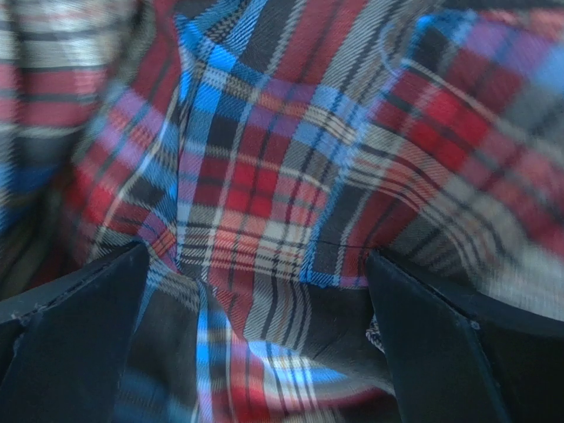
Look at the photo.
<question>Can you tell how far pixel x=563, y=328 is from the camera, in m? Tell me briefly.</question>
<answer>The estimated depth of pixel x=563, y=328 from the camera is 0.07m.</answer>
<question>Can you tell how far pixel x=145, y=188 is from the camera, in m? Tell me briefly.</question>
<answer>The estimated depth of pixel x=145, y=188 from the camera is 0.14m.</answer>
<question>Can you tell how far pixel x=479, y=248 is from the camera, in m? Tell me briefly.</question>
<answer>The estimated depth of pixel x=479, y=248 from the camera is 0.14m.</answer>
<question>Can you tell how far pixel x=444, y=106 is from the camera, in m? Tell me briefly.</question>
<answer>The estimated depth of pixel x=444, y=106 from the camera is 0.12m.</answer>
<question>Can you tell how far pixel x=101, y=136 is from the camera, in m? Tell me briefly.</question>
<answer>The estimated depth of pixel x=101, y=136 from the camera is 0.13m.</answer>
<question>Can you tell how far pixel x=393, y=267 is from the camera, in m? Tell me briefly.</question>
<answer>The estimated depth of pixel x=393, y=267 from the camera is 0.12m.</answer>
